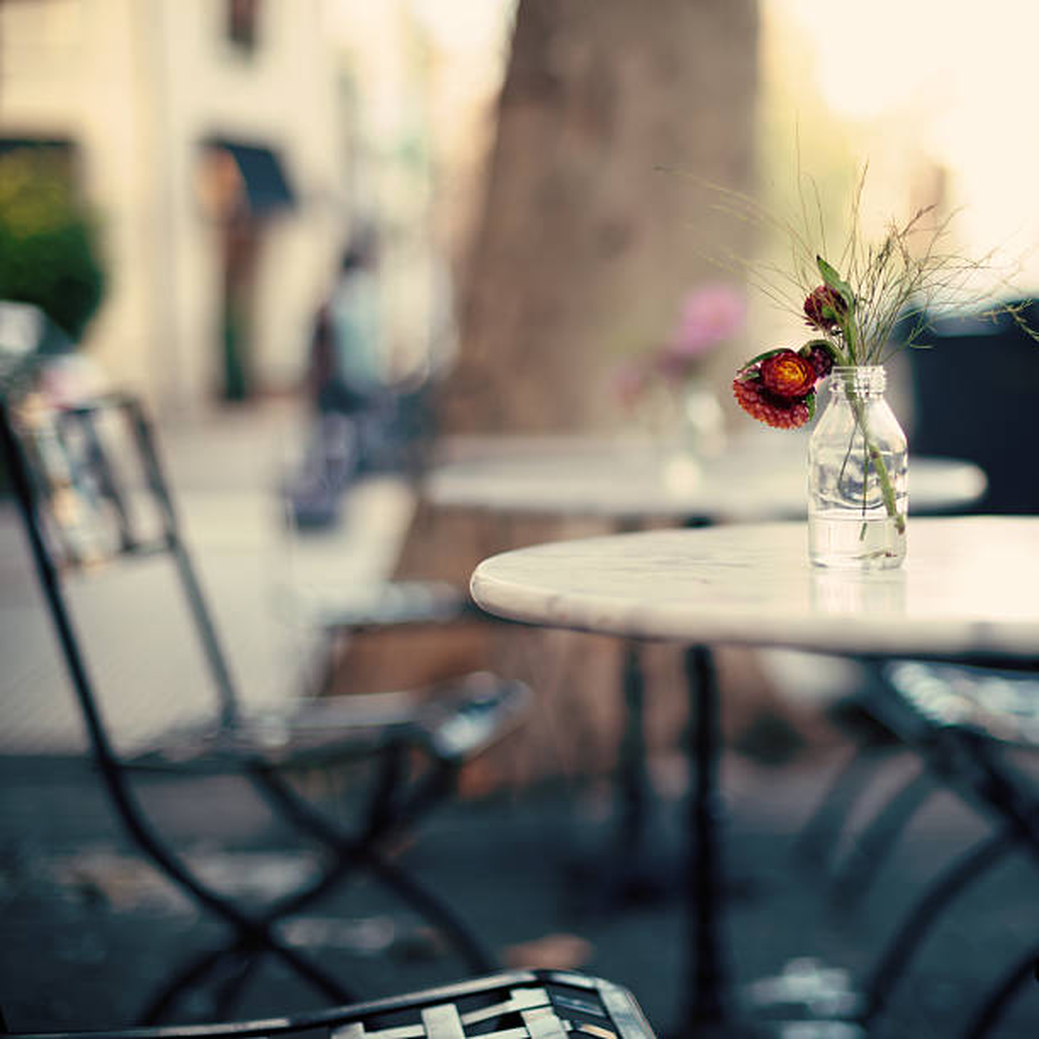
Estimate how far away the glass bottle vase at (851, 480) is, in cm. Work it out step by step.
Opposite edges: (858, 366), (858, 570)
Actual size ≈ 13.6 cm
Size in pixels = 570 - 366 = 204 px
Focal length ≈ 3050 px
Distance = focal length × actual size / size in pixels = 3050 × 13.6 / 204 = 203.3 cm
